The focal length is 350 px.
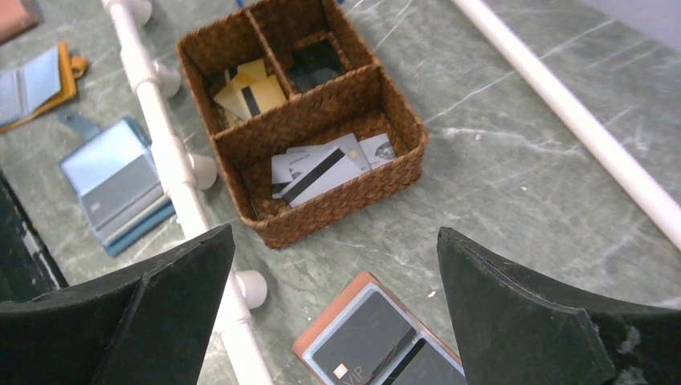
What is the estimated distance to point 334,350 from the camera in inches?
12.69

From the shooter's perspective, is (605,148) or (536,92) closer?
(605,148)

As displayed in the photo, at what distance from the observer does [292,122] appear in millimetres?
377

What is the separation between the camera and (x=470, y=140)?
1.325 ft

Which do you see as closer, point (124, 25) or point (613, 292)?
point (613, 292)

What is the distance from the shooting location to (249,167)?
41.3 centimetres

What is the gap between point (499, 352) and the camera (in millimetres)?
88

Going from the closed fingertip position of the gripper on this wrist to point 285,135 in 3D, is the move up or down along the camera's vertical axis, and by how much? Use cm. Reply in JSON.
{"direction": "up", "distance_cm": 8.1}

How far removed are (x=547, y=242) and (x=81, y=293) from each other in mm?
385

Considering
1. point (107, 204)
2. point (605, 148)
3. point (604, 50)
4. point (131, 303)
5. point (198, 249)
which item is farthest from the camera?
point (604, 50)

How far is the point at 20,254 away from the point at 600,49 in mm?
744

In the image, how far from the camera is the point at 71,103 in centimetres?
48.1

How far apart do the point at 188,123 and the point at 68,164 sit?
0.503 feet

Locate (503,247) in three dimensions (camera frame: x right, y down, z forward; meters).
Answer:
(0.161, 0.058, 0.357)

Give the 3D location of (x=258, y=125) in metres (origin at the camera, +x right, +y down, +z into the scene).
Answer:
(-0.091, -0.067, 0.357)

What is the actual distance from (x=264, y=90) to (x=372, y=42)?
0.524ft

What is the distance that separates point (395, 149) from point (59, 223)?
0.411 meters

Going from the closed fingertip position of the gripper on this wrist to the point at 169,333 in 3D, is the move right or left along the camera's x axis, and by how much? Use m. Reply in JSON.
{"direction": "left", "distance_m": 0.044}

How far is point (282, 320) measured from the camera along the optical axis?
0.350m

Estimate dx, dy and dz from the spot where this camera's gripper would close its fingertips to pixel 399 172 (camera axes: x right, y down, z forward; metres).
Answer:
(0.057, -0.036, 0.193)

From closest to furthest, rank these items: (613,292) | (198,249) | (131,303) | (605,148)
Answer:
1. (131,303)
2. (198,249)
3. (613,292)
4. (605,148)

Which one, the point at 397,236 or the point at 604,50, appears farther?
the point at 604,50

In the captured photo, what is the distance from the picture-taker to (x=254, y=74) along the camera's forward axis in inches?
18.04

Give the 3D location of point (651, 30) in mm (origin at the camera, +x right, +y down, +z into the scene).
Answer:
(378, -198, 428)

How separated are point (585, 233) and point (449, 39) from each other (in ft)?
0.943

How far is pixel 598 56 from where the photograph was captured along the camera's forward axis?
0.429 metres

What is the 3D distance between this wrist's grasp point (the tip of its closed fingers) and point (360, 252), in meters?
0.225
